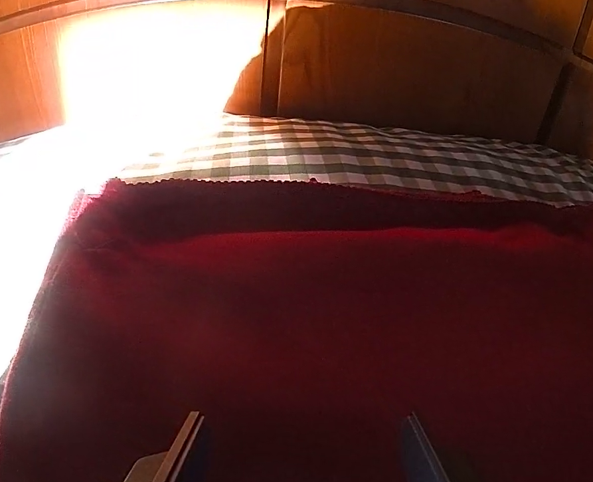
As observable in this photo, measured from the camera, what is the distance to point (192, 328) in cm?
19.1

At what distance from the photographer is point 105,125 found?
0.458 meters

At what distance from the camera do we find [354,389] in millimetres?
176

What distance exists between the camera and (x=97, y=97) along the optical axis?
474 mm

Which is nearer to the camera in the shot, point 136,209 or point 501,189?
point 136,209

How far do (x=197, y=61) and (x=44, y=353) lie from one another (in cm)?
41.3

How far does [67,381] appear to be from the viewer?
15.6 cm

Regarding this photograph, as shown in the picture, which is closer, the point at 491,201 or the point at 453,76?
the point at 491,201

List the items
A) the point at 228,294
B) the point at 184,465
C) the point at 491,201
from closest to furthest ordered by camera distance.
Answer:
the point at 184,465, the point at 228,294, the point at 491,201

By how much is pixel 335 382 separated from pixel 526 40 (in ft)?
1.796

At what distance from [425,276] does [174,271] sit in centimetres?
14.1

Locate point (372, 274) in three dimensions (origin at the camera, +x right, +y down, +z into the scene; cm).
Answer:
(4.2, 1.8, 22.9)

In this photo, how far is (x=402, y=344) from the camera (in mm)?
198

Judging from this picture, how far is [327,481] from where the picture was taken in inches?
5.62

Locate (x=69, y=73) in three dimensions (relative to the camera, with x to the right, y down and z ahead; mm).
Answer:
(-286, -230, 443)

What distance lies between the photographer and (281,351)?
18.8 cm

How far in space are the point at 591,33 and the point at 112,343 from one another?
701 millimetres

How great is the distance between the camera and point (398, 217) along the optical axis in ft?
0.912

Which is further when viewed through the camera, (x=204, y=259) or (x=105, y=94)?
(x=105, y=94)

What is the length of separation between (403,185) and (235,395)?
247mm

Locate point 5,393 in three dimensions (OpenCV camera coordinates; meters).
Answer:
(-0.132, 0.061, 0.142)

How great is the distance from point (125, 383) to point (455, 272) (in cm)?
19.3

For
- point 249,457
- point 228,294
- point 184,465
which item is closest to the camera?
point 184,465
